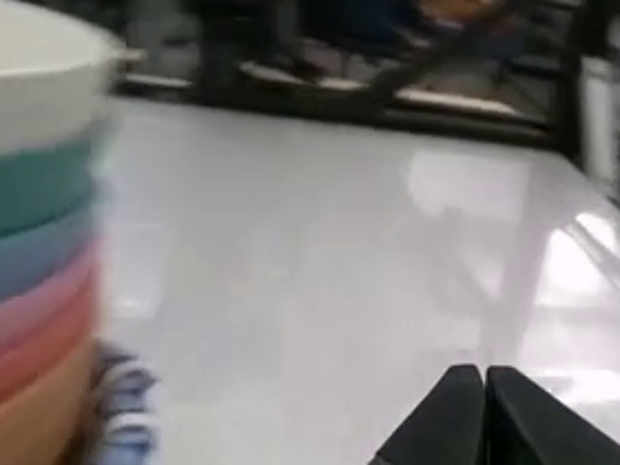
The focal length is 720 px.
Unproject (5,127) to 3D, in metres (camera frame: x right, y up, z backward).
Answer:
(-0.064, 0.022, -0.164)

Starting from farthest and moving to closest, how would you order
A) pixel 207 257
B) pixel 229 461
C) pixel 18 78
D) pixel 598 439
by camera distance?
pixel 207 257, pixel 229 461, pixel 18 78, pixel 598 439

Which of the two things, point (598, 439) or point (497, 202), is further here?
point (497, 202)

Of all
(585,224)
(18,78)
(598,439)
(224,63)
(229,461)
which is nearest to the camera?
(598,439)

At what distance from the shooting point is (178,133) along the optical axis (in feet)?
2.18

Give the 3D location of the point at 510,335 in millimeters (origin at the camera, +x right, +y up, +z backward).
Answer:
(123, -63, -424)

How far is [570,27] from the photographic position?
77.7 cm

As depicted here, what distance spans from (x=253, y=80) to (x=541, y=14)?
0.32 m

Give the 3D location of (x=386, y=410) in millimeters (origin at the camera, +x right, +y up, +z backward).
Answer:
(37, -87, -343)

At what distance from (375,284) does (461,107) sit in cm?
45.7

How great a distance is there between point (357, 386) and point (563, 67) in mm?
578

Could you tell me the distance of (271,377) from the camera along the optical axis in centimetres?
35.8

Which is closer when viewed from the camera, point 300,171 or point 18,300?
point 18,300

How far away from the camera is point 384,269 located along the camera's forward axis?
18.96 inches

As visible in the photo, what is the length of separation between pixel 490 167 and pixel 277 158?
224mm

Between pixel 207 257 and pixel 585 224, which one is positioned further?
pixel 585 224

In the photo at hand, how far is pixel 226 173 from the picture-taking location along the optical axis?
1.948 feet

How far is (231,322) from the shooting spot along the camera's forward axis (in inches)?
15.68

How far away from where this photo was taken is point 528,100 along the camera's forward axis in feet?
2.76

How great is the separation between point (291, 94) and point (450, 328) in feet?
1.35

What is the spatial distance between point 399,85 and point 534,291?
0.37 meters

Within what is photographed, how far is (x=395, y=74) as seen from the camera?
78.2cm

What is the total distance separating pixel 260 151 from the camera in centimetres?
65.6
